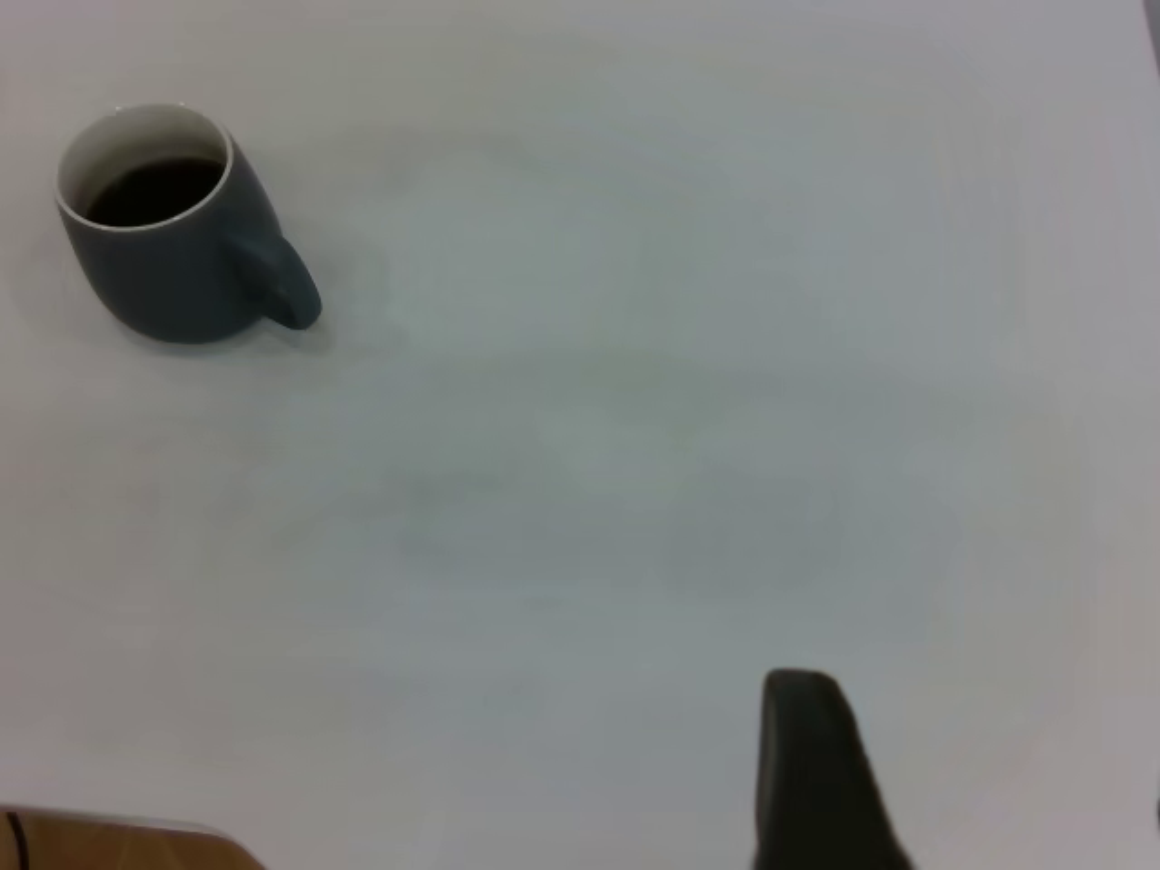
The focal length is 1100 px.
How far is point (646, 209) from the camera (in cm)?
63.0
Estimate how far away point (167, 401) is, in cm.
56.4
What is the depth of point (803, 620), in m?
0.514
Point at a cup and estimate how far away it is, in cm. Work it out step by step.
Pixel: (171, 222)
Opposite edges: (111, 115), (229, 333)
Apparent size = √((229 - 111)² + (333 - 115)²) = 248 px
Real size ≈ 11.9 cm
Depth = focal length × real size / apparent size = 1100 × 11.9 / 248 = 52.8 cm
